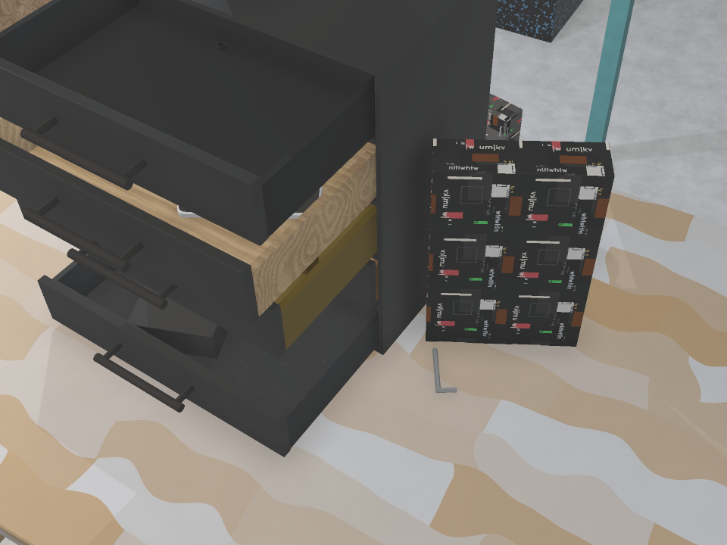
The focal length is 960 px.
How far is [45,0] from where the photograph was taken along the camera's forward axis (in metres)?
1.619

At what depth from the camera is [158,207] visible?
101.5cm

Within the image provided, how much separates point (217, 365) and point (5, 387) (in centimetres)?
26.2

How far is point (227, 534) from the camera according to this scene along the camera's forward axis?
3.415 ft

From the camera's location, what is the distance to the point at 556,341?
1200 millimetres

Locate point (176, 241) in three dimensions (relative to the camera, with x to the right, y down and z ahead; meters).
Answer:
(-0.171, -0.029, 0.881)

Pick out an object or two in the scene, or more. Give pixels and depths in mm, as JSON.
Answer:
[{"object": "hex key", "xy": [438, 375], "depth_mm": 1173}]

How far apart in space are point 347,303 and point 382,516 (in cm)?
30.5

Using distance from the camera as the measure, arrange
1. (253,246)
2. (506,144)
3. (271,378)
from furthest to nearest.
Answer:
(271,378)
(506,144)
(253,246)

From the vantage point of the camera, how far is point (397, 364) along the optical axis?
119.3cm

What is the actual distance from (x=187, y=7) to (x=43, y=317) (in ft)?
1.494

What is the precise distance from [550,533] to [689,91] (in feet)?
7.773

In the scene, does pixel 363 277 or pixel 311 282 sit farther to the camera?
pixel 363 277

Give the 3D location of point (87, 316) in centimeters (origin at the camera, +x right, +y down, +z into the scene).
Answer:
(-33.6, 5.3, 117.1)

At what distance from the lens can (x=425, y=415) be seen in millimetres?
1140

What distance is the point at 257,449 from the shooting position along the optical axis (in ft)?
3.655

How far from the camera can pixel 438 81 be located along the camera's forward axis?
3.307 ft

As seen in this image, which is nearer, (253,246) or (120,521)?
(253,246)
